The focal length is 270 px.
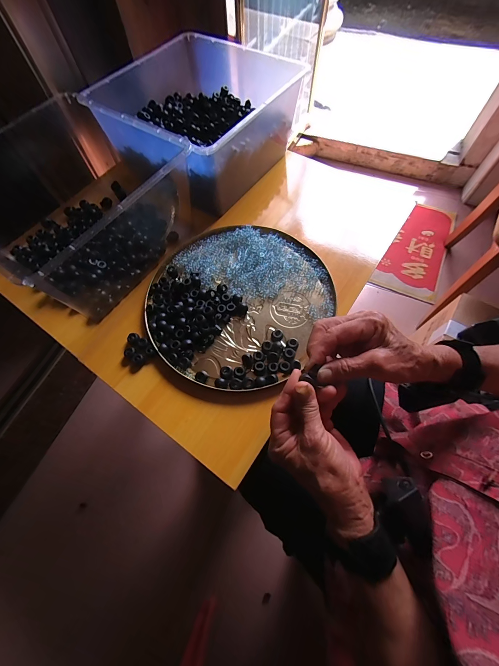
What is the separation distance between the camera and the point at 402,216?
4.883ft

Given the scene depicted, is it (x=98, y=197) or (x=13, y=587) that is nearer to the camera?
(x=98, y=197)

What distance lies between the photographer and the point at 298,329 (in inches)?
16.50

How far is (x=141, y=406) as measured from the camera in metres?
0.382

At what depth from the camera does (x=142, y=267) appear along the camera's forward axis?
46.5 cm

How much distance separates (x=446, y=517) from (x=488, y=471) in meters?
0.059

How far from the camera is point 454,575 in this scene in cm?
22.4

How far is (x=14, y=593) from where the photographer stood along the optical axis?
74.9 centimetres

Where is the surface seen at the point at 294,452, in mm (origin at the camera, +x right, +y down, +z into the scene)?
(44, 117, 269)

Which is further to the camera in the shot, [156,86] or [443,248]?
[443,248]

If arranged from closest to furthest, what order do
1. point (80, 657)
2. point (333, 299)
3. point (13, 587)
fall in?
point (333, 299) → point (80, 657) → point (13, 587)

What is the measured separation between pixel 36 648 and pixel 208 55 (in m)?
1.442

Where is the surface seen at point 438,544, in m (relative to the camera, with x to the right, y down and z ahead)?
(0.170, 0.191, 0.246)

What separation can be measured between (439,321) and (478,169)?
90.7 cm

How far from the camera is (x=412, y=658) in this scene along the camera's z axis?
0.746 feet

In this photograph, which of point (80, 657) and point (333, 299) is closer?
point (333, 299)

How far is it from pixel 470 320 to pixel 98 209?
2.872 feet

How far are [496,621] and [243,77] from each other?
3.287ft

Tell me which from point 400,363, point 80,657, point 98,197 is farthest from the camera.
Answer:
point 80,657

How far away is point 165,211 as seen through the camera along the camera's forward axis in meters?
0.521

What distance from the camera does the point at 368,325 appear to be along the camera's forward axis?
0.891 feet

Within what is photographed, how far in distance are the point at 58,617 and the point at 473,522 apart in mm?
1025

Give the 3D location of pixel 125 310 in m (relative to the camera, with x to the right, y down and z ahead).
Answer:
(-0.201, -0.036, 0.443)
